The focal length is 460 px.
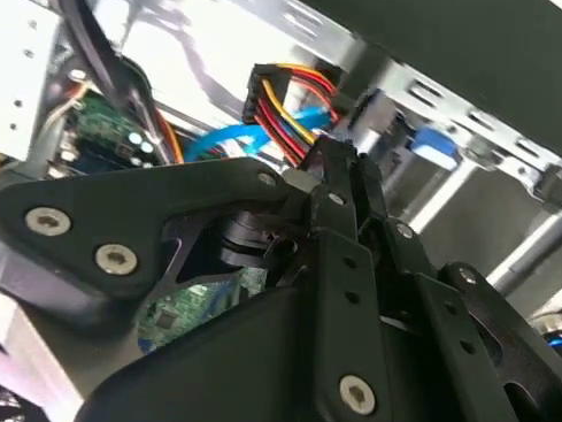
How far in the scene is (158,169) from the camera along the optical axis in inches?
3.80

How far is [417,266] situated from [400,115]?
0.083 m

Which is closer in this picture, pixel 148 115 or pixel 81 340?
pixel 81 340

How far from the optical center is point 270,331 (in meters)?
0.077

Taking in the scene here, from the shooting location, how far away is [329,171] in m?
0.132

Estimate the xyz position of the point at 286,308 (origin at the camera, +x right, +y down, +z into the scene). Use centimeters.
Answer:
(0.1, 1.8, 8.3)

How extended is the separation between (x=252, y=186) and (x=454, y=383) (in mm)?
59

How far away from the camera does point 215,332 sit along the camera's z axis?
7.3cm

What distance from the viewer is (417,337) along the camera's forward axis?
0.090 meters

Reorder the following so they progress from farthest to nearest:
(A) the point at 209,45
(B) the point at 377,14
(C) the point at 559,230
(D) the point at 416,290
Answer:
(A) the point at 209,45 > (C) the point at 559,230 > (B) the point at 377,14 > (D) the point at 416,290

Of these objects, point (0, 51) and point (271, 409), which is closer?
point (271, 409)

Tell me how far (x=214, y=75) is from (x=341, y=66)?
7.58 inches

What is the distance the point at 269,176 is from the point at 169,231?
0.115 ft

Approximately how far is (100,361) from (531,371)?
0.278 ft

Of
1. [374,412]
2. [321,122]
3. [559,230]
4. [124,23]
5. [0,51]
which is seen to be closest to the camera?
[374,412]

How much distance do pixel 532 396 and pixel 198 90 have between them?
0.947 ft

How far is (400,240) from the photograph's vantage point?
4.75 inches

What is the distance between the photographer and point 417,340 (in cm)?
8.9

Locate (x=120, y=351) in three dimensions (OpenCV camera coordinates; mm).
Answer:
(-24, 21, 71)

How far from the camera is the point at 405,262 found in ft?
0.363

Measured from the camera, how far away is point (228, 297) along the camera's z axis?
1.251 feet

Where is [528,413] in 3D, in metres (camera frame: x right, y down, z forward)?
(0.052, 0.042, 0.093)

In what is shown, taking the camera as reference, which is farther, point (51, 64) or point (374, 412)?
point (51, 64)
